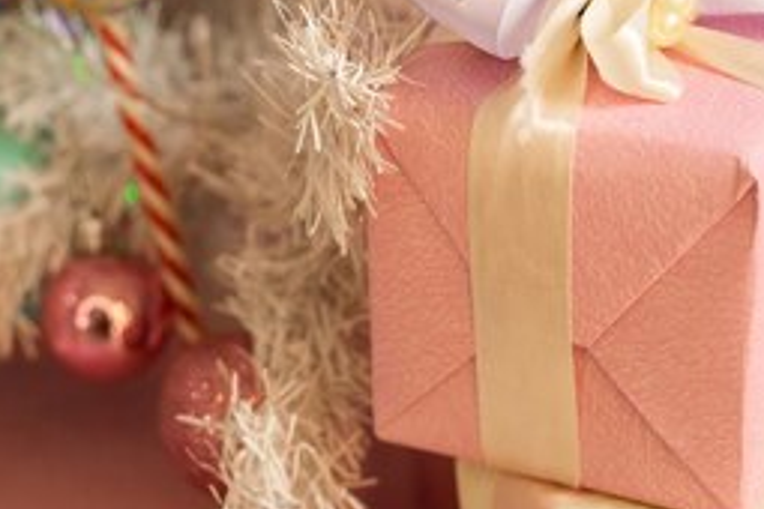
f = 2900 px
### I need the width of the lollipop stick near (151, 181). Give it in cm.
0.7 centimeters

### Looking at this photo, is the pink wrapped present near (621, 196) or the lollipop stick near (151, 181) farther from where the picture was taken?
The lollipop stick

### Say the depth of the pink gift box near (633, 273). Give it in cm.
63.6 centimeters

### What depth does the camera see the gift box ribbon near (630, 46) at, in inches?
25.3 inches

